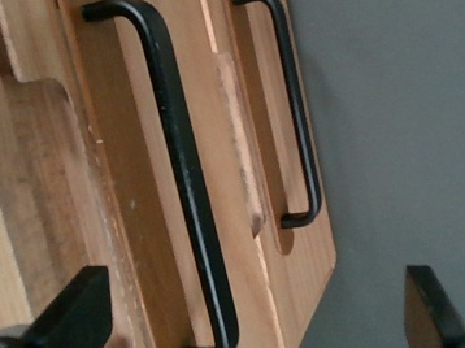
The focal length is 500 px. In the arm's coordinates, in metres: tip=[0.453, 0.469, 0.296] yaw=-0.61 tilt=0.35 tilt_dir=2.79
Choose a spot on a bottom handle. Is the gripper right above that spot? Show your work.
Bottom handle: at (298, 117)
Spot straight below the gripper: (391, 88)
Gap right in the picture ~ -0.048 m
Gap up in the picture ~ -0.001 m
Picture right, in the arm's axes = (cos(yaw), sin(yaw)) = (cos(-0.61), sin(-0.61)) = (0.820, -0.573)
Picture up, in the arm's axes = (-sin(yaw), cos(yaw)) = (0.573, 0.820)
Move = gap right * picture right + gap up * picture up = -0.048 * (0.820, -0.573) + (-0.001) * (0.573, 0.820) = (-0.040, 0.027) m
Goal = tip + move = (0.453, 0.469) + (-0.040, 0.027) = (0.413, 0.496) m
Distance to move = sqrt((-0.040)**2 + 0.027**2) = 0.048 m
Lined up (within 0.02 m)? 0.048 >= 0.02, so no
